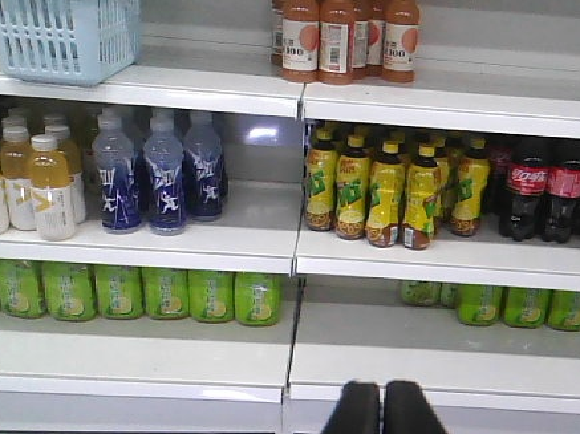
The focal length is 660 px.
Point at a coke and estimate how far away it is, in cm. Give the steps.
Pixel: (530, 166)
Endpoints: (507, 184), (543, 192)
Apparent size = √((543 − 507)² + (192 − 184)²) = 37 px
True size ≈ 7.4 cm
Distance from the camera = focal length × true size / apparent size = 660 × 7.4 / 37 = 132.0 cm
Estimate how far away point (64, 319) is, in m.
1.410
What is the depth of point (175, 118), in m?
1.248
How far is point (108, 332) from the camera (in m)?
1.387
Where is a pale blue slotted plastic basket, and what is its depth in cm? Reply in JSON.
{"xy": [63, 27], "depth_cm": 98.4}
